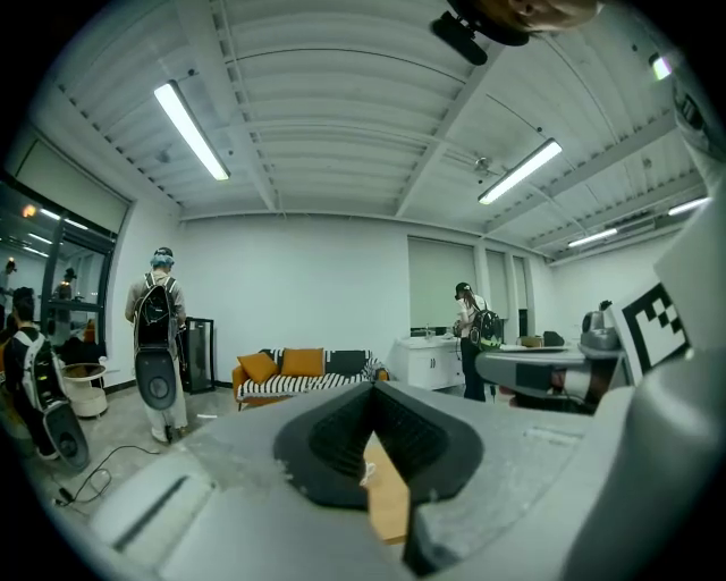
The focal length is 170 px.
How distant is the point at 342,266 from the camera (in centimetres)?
245.1

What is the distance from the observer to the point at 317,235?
243.1 cm

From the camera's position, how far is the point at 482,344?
1538mm

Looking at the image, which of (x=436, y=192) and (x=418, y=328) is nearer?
(x=436, y=192)

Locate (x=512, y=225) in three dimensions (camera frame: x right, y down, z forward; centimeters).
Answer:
(275.1, -139.3, 259.5)

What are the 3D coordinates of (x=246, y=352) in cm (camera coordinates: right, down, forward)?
(-175.6, 79.0, 207.4)

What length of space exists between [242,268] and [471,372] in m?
3.369

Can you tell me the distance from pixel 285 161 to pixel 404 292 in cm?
236.2

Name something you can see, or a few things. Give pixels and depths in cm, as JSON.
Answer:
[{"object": "orange-cushioned sofa", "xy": [302, 369], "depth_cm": 193.4}]

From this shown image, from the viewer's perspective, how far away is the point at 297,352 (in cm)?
205.4

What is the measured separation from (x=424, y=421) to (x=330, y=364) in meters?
2.318

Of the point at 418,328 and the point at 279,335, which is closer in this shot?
the point at 279,335

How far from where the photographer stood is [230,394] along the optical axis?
1.779 metres

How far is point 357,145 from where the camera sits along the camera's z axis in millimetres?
1440

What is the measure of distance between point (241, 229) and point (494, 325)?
3.644 metres

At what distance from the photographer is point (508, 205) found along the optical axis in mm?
2118

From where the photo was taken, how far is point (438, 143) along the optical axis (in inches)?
47.10
